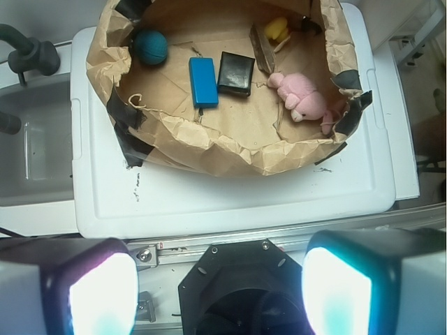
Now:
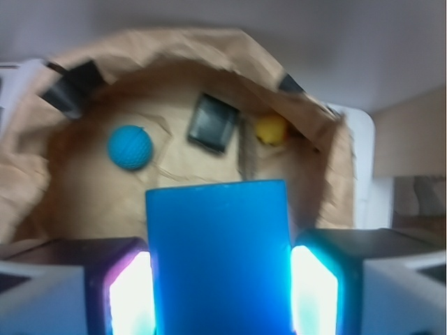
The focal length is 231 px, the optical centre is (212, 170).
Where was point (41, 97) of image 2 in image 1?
[114, 9]
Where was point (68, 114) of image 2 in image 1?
[134, 19]
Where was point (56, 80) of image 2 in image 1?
out of view
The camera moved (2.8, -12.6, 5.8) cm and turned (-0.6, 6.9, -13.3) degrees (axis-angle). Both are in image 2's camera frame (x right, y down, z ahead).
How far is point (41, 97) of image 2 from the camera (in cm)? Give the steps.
Match in image 1: (114, 9)
Lens distortion: too large to triangulate
Estimated depth: about 13.2 cm
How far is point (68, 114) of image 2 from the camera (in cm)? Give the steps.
Match in image 1: (134, 19)
Lens distortion: too large to triangulate
Estimated depth: about 14.1 cm
